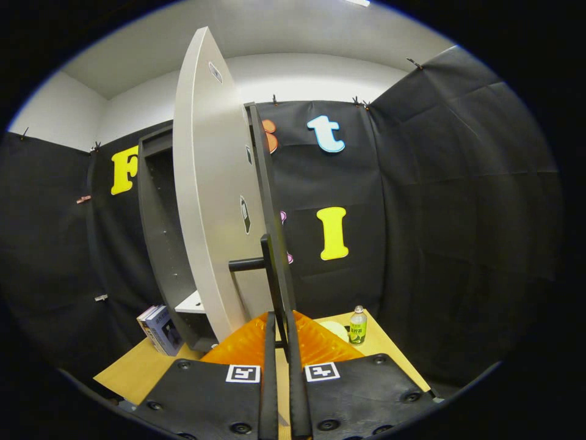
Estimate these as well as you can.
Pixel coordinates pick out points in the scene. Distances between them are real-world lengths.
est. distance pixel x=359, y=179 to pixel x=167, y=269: 99 centimeters.
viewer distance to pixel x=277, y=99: 97 centimeters.
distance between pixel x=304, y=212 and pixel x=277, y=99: 77 centimeters.
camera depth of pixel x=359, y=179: 102 centimeters.
